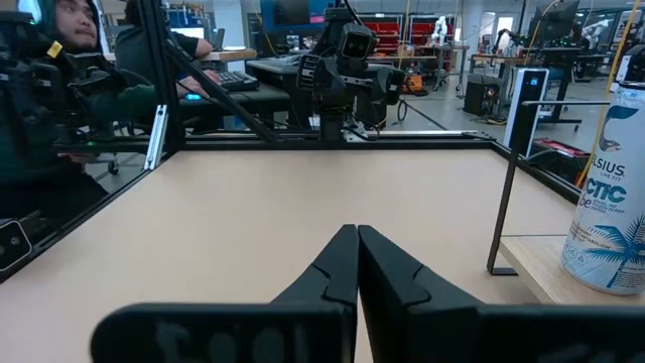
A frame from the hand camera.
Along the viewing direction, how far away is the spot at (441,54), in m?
3.798 m.
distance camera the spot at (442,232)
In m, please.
0.446 m.
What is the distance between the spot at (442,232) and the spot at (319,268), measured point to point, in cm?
41.1 cm.
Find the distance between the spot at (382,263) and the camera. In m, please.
0.076 m.
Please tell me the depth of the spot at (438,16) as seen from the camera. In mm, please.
3721 mm.
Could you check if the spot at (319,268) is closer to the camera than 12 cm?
Yes.
